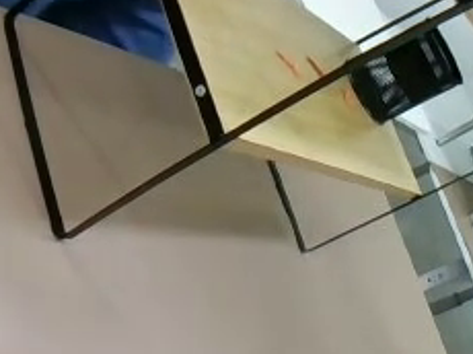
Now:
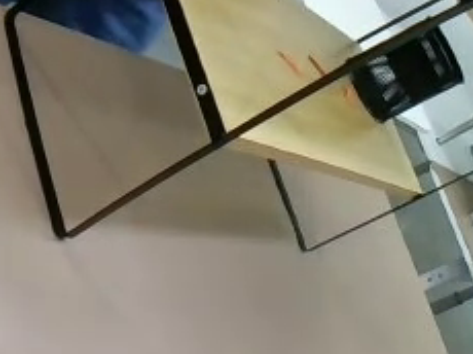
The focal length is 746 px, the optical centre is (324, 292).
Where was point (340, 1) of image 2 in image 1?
[339, 2]
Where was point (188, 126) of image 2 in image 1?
[187, 127]
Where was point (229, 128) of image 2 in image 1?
[227, 129]
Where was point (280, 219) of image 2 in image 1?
[279, 219]
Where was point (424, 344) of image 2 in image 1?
[423, 345]
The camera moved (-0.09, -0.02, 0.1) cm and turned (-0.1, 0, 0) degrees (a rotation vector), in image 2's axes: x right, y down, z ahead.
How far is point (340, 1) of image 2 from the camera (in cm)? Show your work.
Match in image 1: (339, 2)
Lens distortion: too large to triangulate
Depth by eye ~ 152.1 cm
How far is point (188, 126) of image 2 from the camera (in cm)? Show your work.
Match in image 1: (187, 127)
Lens distortion: too large to triangulate
Depth by eye ~ 75.7 cm
